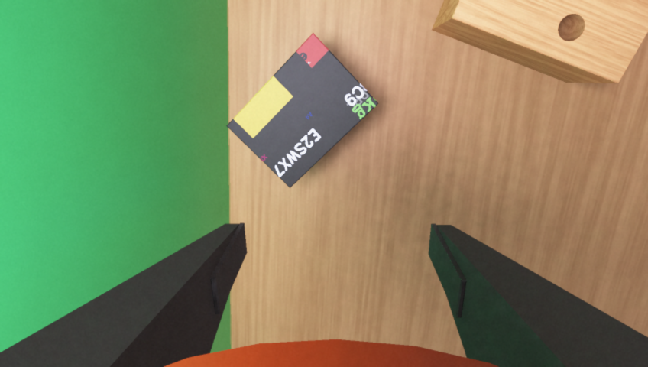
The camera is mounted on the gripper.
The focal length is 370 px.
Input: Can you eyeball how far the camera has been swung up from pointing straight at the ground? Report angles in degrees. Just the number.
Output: 16
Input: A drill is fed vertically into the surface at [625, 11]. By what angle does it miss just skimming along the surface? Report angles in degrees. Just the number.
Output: 90
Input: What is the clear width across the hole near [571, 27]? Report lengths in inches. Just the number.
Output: 0.8
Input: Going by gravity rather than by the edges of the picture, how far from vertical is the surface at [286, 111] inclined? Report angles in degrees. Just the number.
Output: 90
